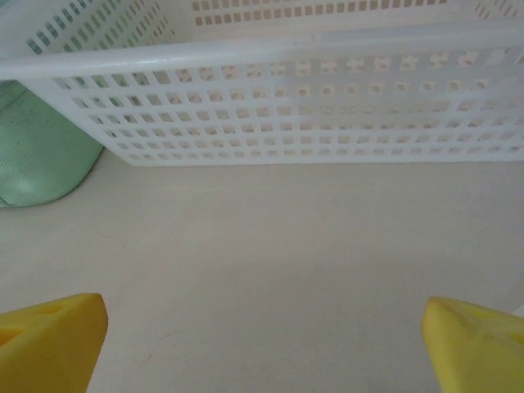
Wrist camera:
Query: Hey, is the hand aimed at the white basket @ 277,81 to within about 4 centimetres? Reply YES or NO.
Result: NO.
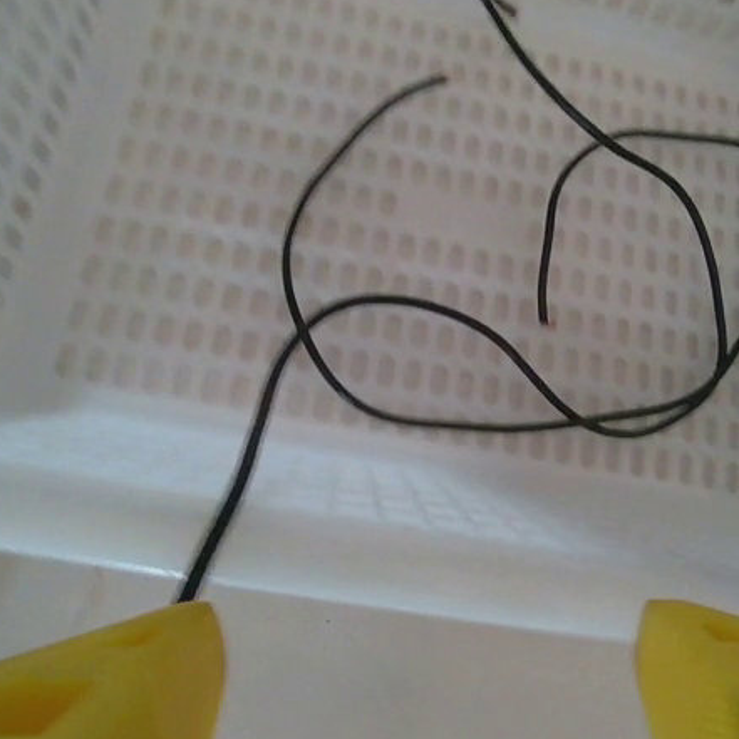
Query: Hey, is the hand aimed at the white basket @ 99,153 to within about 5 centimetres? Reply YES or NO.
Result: NO.
